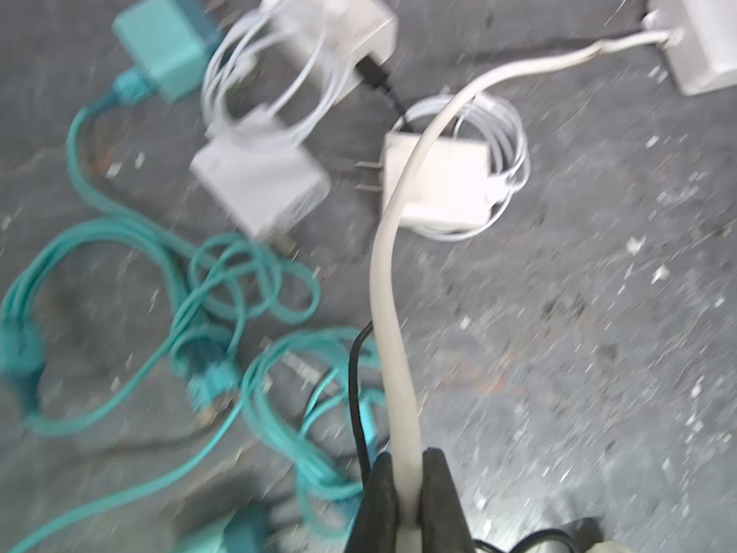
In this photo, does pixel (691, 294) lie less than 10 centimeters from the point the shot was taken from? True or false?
false
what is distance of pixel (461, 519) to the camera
From where the picture was taken, pixel (461, 519) is about 7.0 centimeters away.
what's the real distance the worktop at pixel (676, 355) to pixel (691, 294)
The worktop at pixel (676, 355) and pixel (691, 294) sit about 4.1 centimeters from each other.
